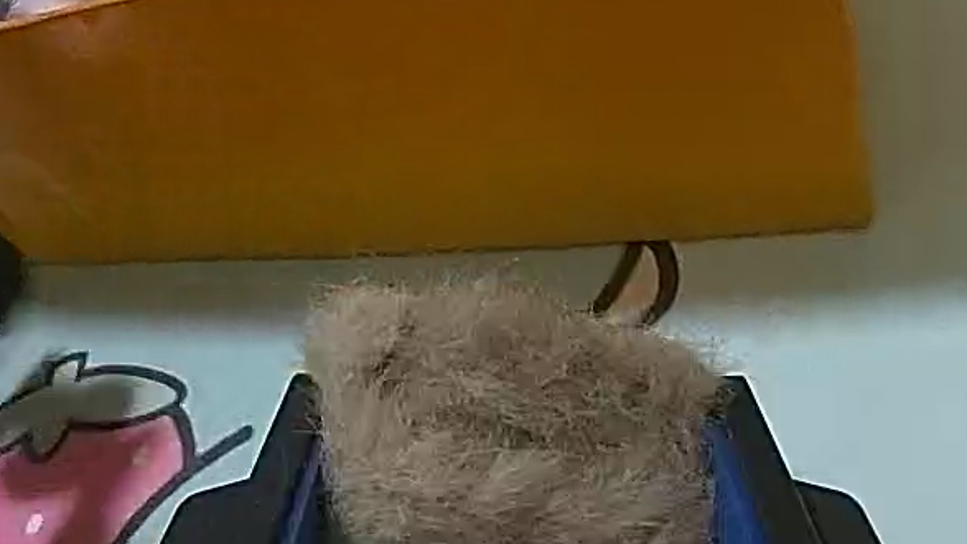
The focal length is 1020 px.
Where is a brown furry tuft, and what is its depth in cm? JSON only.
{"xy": [511, 445], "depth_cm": 9.8}
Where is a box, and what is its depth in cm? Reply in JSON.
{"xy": [620, 66], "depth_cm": 14.4}
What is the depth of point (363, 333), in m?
0.106
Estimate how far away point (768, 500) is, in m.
0.089
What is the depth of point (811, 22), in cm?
13.3
